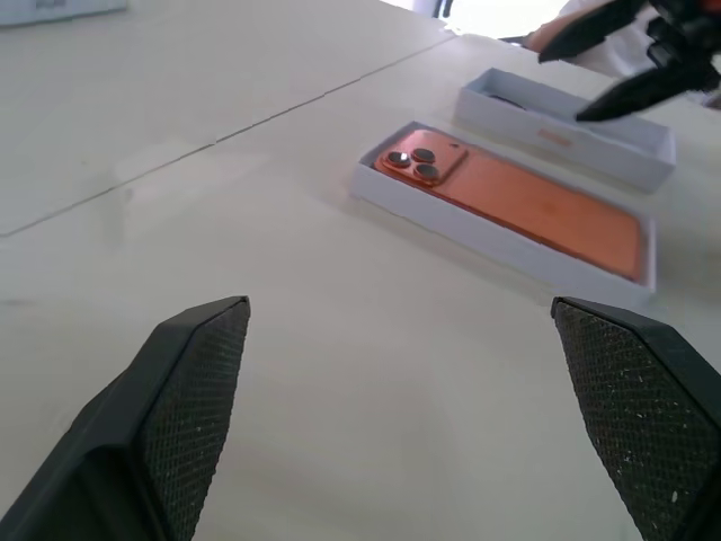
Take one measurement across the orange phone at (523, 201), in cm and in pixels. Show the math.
Actual size: about 16.1 cm
Edge pixels: (392, 145), (641, 252)
Apparent size = sqrt((641 - 392)^2 + (252 - 145)^2) = 271 px
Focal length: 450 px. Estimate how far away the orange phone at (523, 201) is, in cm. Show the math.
Depth = focal length * actual size / apparent size = 450 * 16.1 / 271 = 26.7 cm
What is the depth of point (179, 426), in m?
0.066
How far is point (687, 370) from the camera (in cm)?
6.6
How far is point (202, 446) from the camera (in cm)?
7.3
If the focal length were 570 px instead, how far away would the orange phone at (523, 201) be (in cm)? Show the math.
Depth = focal length * actual size / apparent size = 570 * 16.1 / 271 = 33.9 cm
